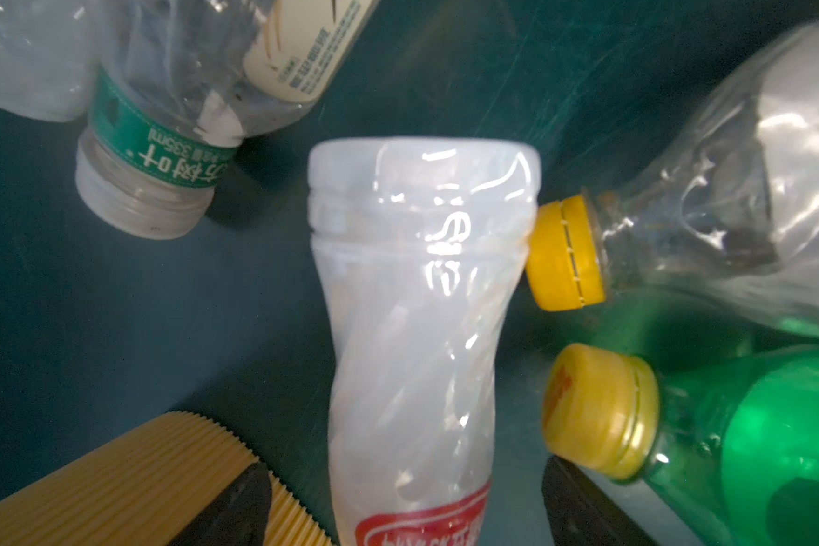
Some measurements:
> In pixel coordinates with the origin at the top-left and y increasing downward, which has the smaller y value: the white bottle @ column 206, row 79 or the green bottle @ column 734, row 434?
the white bottle
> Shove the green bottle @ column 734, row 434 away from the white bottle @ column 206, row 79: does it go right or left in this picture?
right
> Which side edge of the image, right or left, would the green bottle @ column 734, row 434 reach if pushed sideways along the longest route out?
left
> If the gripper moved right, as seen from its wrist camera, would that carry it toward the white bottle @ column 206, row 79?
no
